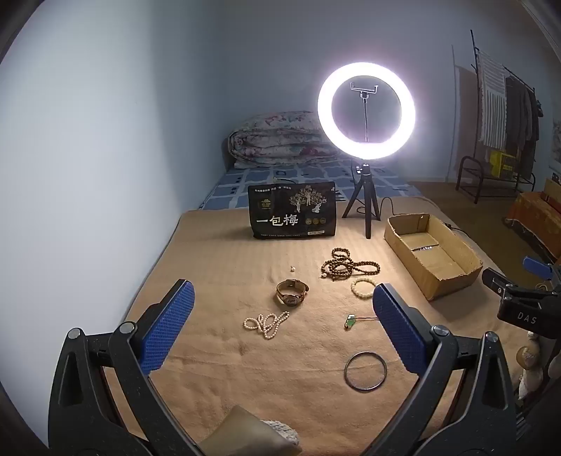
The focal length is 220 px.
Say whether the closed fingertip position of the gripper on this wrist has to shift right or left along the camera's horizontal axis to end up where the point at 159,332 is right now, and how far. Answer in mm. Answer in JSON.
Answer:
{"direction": "left", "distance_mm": 50}

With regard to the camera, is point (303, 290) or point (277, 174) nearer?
point (303, 290)

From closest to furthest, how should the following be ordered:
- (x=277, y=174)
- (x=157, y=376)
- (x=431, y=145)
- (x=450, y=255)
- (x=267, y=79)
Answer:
(x=157, y=376) < (x=450, y=255) < (x=277, y=174) < (x=267, y=79) < (x=431, y=145)

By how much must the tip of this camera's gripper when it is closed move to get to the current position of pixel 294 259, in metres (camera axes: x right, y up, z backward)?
(0.033, -0.057, -0.390)

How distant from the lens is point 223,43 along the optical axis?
1104 millimetres

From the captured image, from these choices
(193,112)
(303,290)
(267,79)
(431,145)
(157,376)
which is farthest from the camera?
(431,145)

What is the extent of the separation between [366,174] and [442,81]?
195.4cm

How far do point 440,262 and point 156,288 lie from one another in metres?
0.700

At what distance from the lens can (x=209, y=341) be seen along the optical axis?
32.8 cm

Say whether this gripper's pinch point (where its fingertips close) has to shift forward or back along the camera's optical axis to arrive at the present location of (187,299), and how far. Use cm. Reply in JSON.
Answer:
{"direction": "back", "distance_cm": 3.2}

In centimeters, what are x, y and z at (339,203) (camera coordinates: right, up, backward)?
(21.5, 6.4, -77.1)

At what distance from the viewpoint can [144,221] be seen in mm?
502

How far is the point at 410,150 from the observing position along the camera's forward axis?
172.0 cm

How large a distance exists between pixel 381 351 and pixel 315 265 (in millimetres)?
255

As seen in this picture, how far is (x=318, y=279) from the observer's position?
0.453 m

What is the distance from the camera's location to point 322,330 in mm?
339

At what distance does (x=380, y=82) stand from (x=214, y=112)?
935 millimetres

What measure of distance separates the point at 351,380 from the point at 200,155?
3.170 ft

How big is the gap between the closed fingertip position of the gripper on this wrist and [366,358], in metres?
0.275

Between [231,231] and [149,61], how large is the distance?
0.610 meters

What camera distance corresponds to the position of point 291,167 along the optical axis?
1.250 meters

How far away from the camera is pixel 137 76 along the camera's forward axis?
0.391m

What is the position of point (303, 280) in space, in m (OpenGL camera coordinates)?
(0.048, -0.127, -0.456)

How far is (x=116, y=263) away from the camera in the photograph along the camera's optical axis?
375 millimetres

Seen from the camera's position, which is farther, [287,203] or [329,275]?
[287,203]

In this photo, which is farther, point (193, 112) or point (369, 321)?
point (193, 112)

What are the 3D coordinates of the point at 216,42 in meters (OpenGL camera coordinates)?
(-0.410, 1.131, -0.974)
